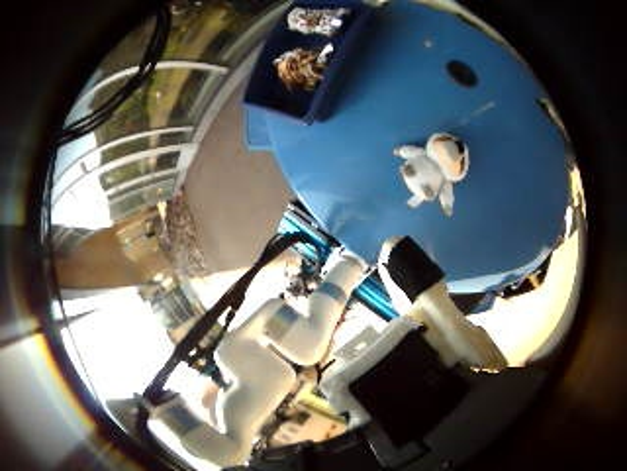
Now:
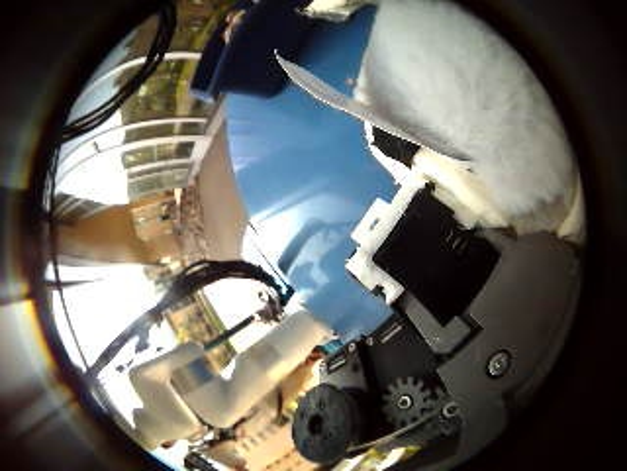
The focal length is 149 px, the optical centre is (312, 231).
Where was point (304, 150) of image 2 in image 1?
[348, 156]
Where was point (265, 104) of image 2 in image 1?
[314, 125]
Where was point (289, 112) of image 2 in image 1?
[336, 134]
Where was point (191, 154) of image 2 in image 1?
[176, 164]
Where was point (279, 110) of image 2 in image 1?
[327, 131]
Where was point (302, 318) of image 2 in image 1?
[344, 265]
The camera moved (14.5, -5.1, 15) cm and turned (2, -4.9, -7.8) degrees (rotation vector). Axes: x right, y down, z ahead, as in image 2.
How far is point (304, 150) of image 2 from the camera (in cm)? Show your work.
Match in image 1: (348, 156)
Lens distortion: too large to triangulate
Depth ≈ 16.8 cm
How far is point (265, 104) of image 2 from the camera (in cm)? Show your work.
Match in image 1: (314, 125)
Lens distortion: too large to triangulate
Depth ≈ 18.6 cm
